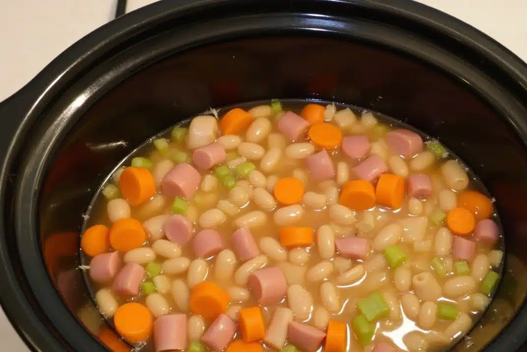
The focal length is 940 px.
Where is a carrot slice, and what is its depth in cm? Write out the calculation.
Location: (133, 322)
Edges: (120, 305), (146, 339)
Span in the image = sqrt((146 - 120)**2 + (339 - 305)**2) = 43 px
Physical span ~ 2.4 cm
Distance from the camera = focal length * physical span / span in the image = 940 * 2.4 / 43 = 52.5 cm
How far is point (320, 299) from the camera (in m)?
0.544
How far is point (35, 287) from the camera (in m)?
0.455
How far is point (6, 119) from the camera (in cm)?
48.7
